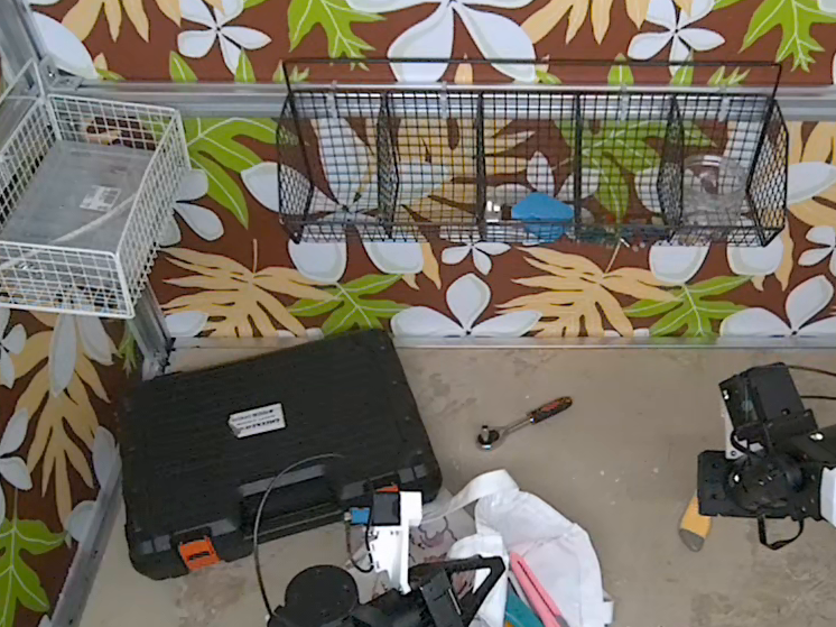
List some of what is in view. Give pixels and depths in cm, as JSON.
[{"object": "black wire basket", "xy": [392, 171], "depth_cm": 100.5}, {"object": "blue object in basket", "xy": [546, 217], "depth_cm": 96.1}, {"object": "white wire basket", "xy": [66, 201], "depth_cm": 86.5}, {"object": "black tool case", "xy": [226, 453], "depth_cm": 102.2}]
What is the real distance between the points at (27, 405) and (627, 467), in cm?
73.1
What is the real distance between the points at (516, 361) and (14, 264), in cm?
65.1
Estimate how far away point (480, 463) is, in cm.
109.9
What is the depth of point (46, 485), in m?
0.981
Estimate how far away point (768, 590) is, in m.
0.981
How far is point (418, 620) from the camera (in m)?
0.717
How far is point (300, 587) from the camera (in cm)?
64.4
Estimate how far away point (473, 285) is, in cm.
119.2
